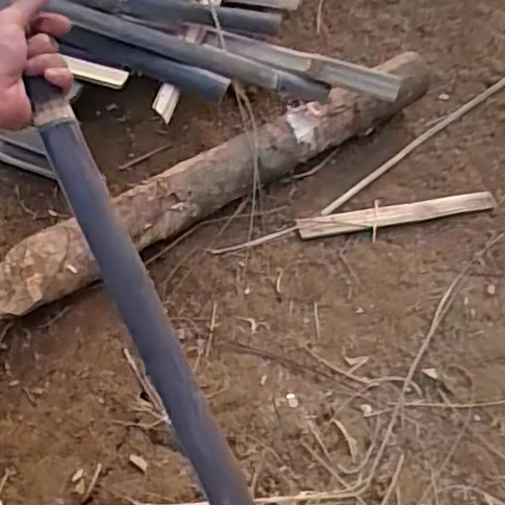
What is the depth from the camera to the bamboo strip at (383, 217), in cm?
78.5
